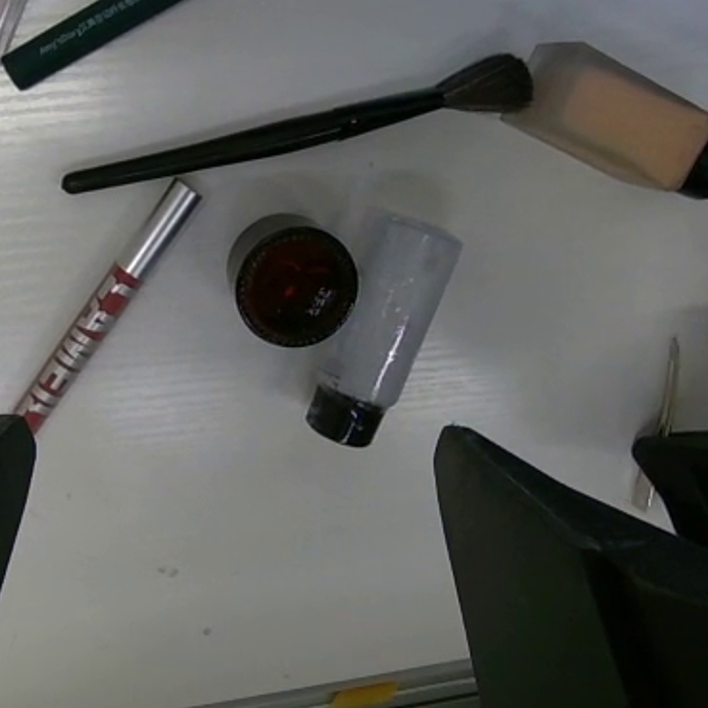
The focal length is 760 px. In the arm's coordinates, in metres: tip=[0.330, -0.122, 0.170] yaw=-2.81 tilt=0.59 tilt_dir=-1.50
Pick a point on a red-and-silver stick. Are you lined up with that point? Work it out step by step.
Red-and-silver stick: pixel (179, 202)
Spot straight below the gripper: (176, 273)
Offset right in the image ≈ 0.001 m
Offset up in the image ≈ 0.029 m
Image right, in the arm's axes = (cos(yaw), sin(yaw)) = (cos(-2.81), sin(-2.81)) = (-0.946, -0.326)
Image up, in the arm's axes = (-sin(yaw), cos(yaw)) = (0.326, -0.946)
Move = offset right * image right + offset up * image up = 0.001 * (-0.946, -0.326) + 0.029 * (0.326, -0.946) = (0.009, -0.028) m
New position = tip + move = (0.330, -0.122) + (0.009, -0.028) = (0.339, -0.150) m
Distance to move = sqrt(0.009^2 + (-0.028)^2) = 0.029 m
Lined up (within 0.02 m)? 0.029 >= 0.02, so no
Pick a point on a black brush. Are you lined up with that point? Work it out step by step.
Black brush: pixel (495, 85)
Spot straight below the gripper: (176, 273)
Offset right in the image ≈ 0.115 m
Offset up in the image ≈ 0.071 m
Image right, in the arm's axes = (cos(yaw), sin(yaw)) = (cos(-2.81), sin(-2.81)) = (-0.946, -0.326)
Image up, in the arm's axes = (-sin(yaw), cos(yaw)) = (0.326, -0.946)
Move = offset right * image right + offset up * image up = 0.115 * (-0.946, -0.326) + 0.071 * (0.326, -0.946) = (-0.086, -0.105) m
New position = tip + move = (0.330, -0.122) + (-0.086, -0.105) = (0.244, -0.227) m
Distance to move = sqrt((-0.086)^2 + (-0.105)^2) = 0.136 m
Lined up (within 0.02 m)? 0.136 >= 0.02, so no
